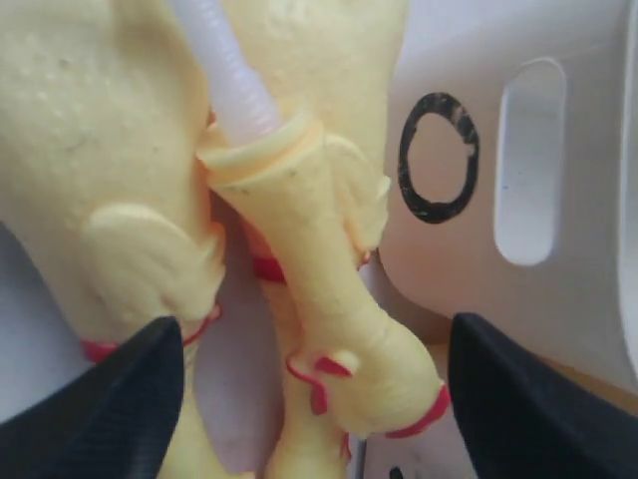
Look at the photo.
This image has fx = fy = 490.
Question: From the camera, how far is point (214, 262)? Give it in centimeters. Roughly is fine.
Answer: The photo places point (214, 262) at a depth of 17 cm.

Question: What's the range from the camera to point (466, 310)? Give it in centimeters. Roughly is fine.
Answer: The photo places point (466, 310) at a depth of 23 cm.

Question: What's the distance to point (153, 355) from the camera position? Give it in centimeters. Roughly is fine.
Answer: The camera is separated from point (153, 355) by 10 cm.

Question: distance from camera to point (296, 22)? Give it in centimeters. Roughly is fine.
Answer: The depth of point (296, 22) is 17 cm.

Question: camera to point (491, 282) distance pls
Give it in centimeters. Roughly is fine.
Answer: The estimated depth of point (491, 282) from the camera is 21 cm.

Question: How far does point (267, 329) lie from the point of view of this shot? Give it in centimeters. Roughly is fine.
Answer: Relative to the camera, point (267, 329) sits at a depth of 25 cm.

Question: Estimate the distance from the camera to point (284, 249). Give it in centimeters. Roughly is fine.
Answer: Point (284, 249) sits 16 cm from the camera.

